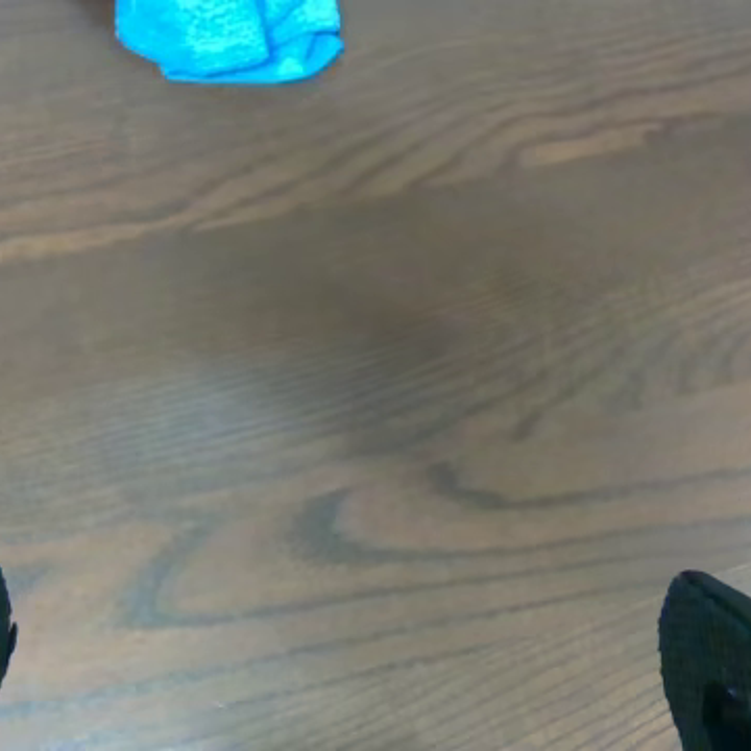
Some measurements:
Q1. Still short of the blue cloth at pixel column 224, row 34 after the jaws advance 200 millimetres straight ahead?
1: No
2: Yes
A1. 2

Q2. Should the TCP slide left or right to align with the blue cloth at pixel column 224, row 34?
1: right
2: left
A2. 2

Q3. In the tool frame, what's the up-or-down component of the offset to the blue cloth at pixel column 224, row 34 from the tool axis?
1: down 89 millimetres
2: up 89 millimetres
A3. 2

